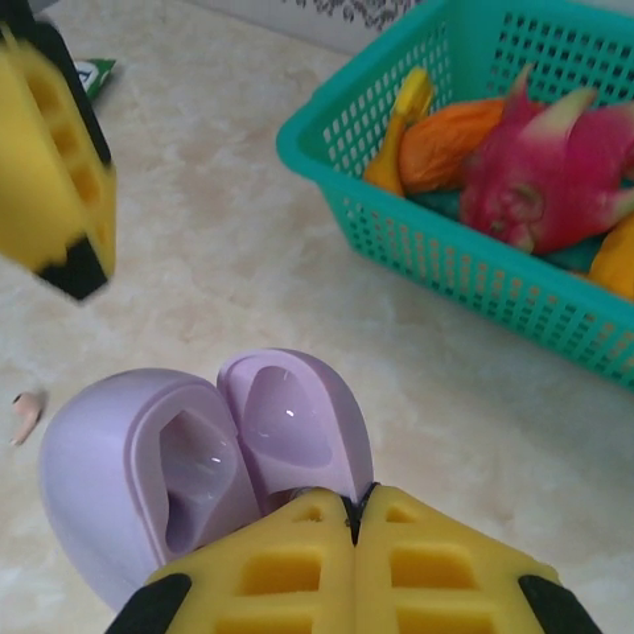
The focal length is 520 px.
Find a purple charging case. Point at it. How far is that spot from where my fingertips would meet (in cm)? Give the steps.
Where the fingertips would meet: at (357, 518), depth ~ 9.3 cm
Purple charging case: at (156, 502), depth ~ 6.9 cm
Ahead = object depth - fingertip depth = 6.9 - 9.3 = -2.4 cm
Right of the fingertips ~ -2.7 cm
Down from the fingertips ~ -1.1 cm
Distance = sqrt(ahead**2 + right**2 + down**2) = sqrt((-2.4)**2 + (-2.7)**2 + (-1.1)**2) = 3.8 cm
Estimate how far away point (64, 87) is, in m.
0.136
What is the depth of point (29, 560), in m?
0.288
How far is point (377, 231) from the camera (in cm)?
34.0
